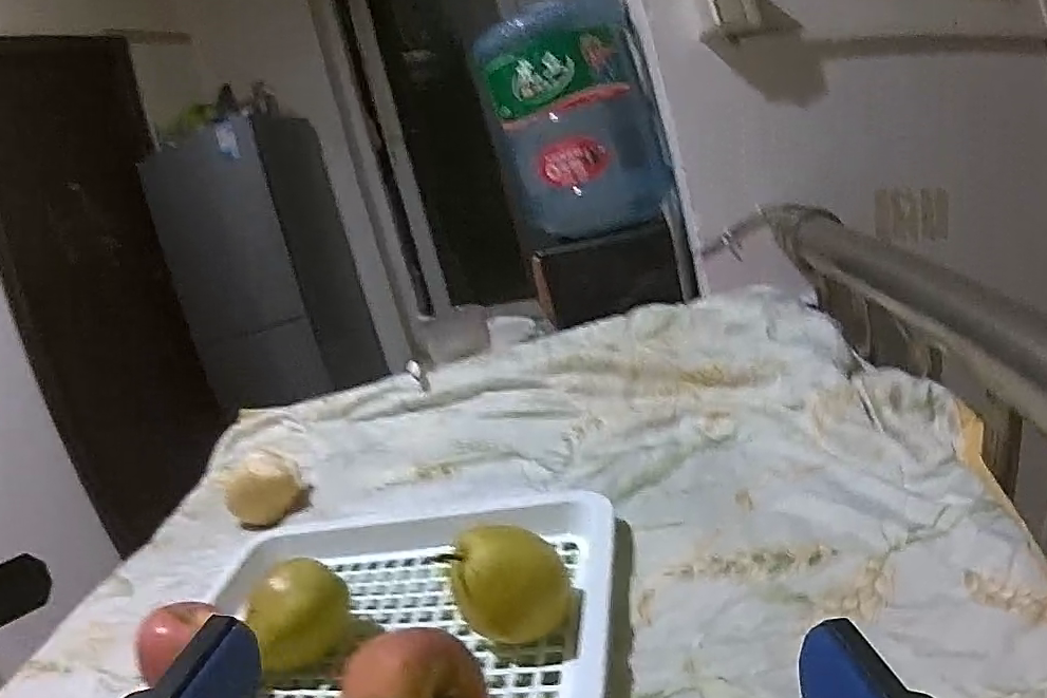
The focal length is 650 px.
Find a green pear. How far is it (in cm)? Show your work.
Location: (513, 580)
Edge pixels: (450, 586), (573, 586)
Span in pixels = 573 - 450 = 123 px
Physical span: about 6.9 cm
Distance = focal length * physical span / span in pixels = 650 * 6.9 / 123 = 36.5 cm
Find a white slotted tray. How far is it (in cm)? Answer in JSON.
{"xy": [591, 628], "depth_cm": 34.4}
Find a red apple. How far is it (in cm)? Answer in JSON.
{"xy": [165, 637], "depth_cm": 34.9}
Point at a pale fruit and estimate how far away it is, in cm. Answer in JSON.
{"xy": [262, 486], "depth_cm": 61.0}
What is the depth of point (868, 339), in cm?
61.0
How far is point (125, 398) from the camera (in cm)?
182.3
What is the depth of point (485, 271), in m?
2.883
